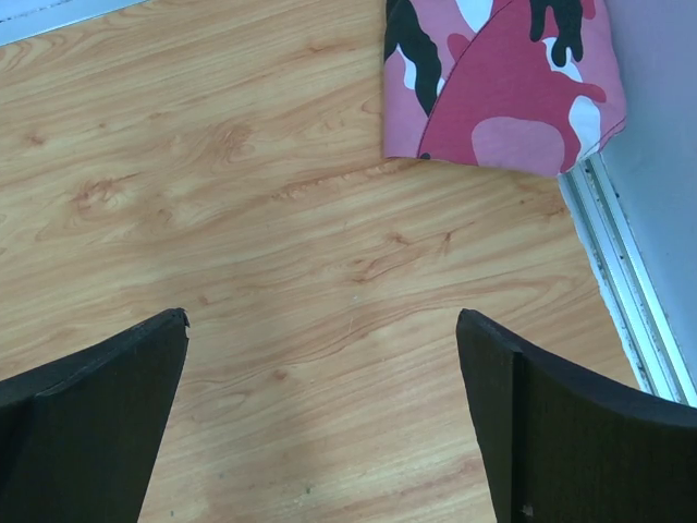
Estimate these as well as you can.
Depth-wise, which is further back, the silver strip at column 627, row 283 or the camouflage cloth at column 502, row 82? The silver strip.
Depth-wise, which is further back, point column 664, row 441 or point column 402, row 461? Point column 402, row 461.
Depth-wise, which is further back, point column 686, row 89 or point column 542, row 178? Point column 542, row 178.
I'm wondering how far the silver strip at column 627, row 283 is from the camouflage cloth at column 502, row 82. 19.3 cm.
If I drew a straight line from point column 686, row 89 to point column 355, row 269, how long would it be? 26.0 cm.
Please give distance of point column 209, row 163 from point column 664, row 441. 36.8 cm.
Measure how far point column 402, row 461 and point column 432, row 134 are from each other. 24.6 cm.
